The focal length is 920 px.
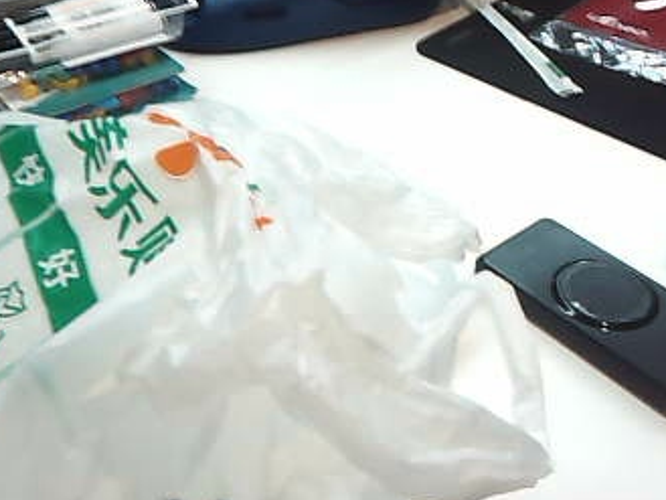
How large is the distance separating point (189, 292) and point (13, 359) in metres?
0.097

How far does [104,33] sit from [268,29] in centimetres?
16.5

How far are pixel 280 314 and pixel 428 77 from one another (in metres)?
0.539

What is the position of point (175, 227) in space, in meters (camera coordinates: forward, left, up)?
(0.332, 0.057, 0.008)

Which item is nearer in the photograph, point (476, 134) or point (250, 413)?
point (250, 413)

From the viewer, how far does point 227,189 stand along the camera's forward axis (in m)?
0.308

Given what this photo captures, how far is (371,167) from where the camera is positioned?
0.487 m

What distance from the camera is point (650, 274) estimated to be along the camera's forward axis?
0.581 meters

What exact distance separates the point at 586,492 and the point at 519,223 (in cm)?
20.4

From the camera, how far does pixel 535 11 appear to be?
0.843 m

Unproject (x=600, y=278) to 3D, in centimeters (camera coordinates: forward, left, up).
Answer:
(54.7, -15.5, -1.6)

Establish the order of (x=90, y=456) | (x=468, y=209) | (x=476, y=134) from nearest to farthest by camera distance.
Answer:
(x=90, y=456) → (x=468, y=209) → (x=476, y=134)

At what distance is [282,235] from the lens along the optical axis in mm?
281

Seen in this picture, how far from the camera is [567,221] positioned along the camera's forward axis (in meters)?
0.618

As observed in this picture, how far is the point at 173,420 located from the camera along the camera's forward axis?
31.3cm

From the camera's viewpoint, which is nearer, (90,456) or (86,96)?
(90,456)

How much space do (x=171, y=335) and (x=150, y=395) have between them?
0.065ft

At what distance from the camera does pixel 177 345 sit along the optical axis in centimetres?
27.0

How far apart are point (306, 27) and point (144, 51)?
0.163 m

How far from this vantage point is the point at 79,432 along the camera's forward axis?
0.308m

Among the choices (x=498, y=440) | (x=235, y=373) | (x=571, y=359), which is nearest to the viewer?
(x=235, y=373)

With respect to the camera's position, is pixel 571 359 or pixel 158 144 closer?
pixel 158 144

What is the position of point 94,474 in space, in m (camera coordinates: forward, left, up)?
(0.315, 0.081, -0.076)
